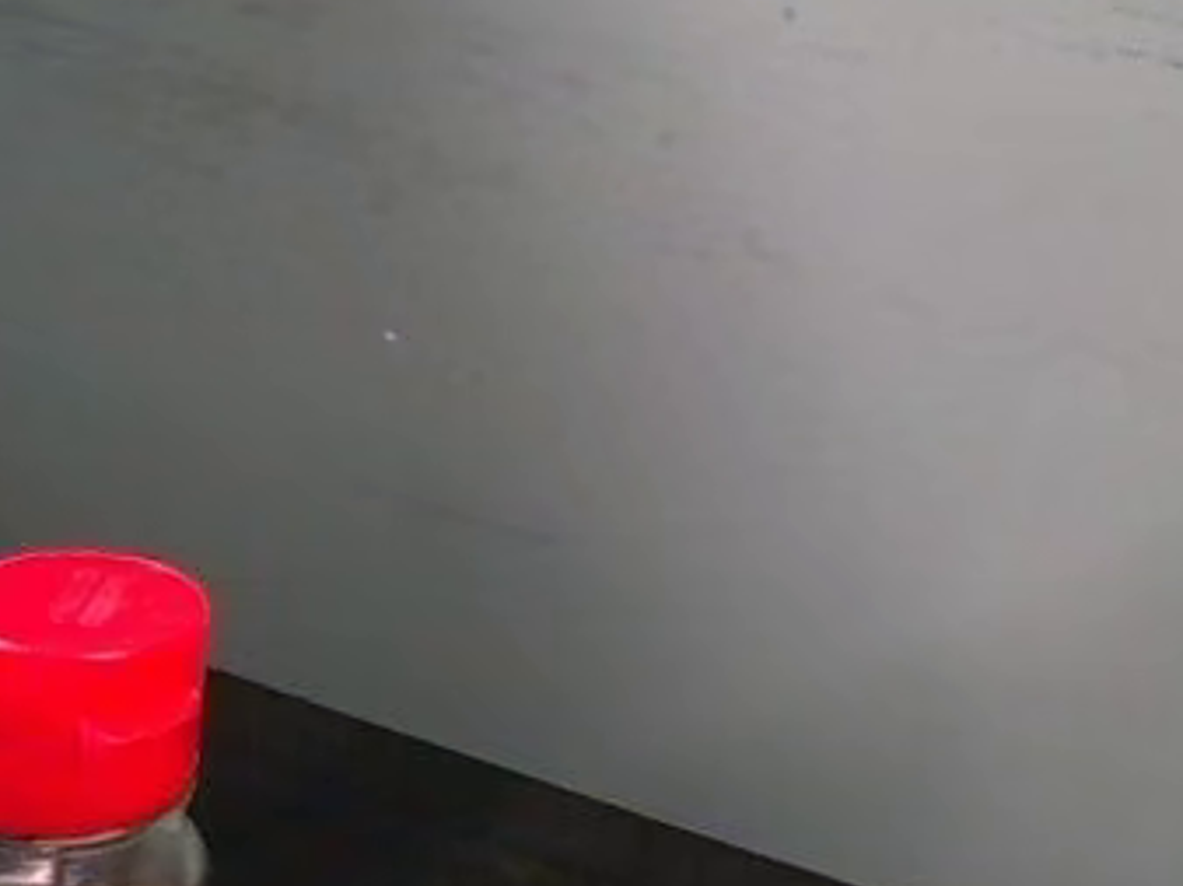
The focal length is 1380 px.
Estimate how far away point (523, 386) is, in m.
0.73
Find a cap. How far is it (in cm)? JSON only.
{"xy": [71, 656], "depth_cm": 14.9}
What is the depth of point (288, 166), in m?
0.73
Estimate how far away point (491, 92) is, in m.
0.69
